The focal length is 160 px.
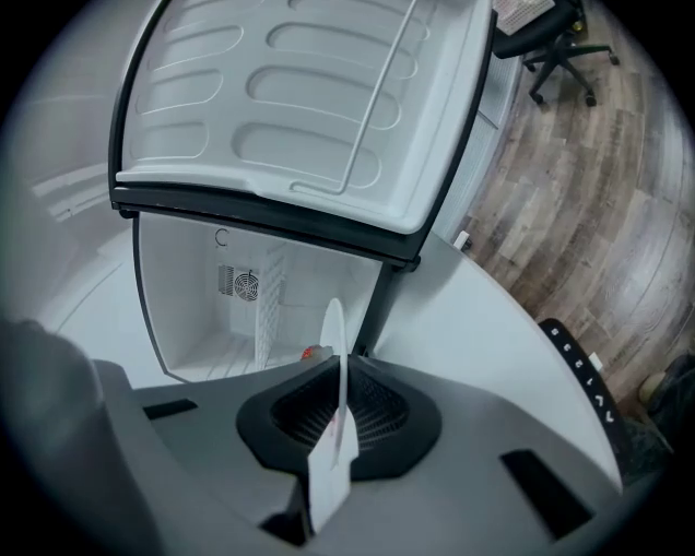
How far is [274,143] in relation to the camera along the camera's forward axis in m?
0.12

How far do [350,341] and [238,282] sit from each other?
1.142 ft

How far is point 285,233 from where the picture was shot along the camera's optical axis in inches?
6.48

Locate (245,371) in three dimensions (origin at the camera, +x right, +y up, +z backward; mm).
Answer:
(-265, -245, -356)

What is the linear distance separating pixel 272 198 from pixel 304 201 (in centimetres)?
2.2

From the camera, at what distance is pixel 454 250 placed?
170mm

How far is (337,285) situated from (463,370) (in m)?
0.37

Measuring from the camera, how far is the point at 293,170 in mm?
136

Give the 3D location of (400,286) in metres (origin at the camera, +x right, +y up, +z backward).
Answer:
(0.088, -0.015, -0.267)

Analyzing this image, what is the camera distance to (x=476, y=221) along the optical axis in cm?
86.8

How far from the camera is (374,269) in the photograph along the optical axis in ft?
0.82

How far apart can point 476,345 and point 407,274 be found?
0.15 m

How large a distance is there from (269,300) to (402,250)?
0.944ft

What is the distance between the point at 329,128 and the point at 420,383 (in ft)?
0.66

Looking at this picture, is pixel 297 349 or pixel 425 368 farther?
pixel 297 349

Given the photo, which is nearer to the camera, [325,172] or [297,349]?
[325,172]

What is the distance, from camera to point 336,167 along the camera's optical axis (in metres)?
0.14

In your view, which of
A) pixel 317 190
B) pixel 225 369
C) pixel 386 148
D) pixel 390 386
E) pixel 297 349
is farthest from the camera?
pixel 297 349

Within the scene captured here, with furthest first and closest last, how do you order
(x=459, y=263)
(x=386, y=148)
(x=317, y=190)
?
(x=459, y=263) → (x=386, y=148) → (x=317, y=190)

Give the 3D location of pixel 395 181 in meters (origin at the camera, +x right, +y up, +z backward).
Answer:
(0.047, 0.095, -0.146)

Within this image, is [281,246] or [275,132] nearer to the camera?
[275,132]

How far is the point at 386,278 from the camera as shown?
0.815ft

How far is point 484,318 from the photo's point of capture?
4.74 inches
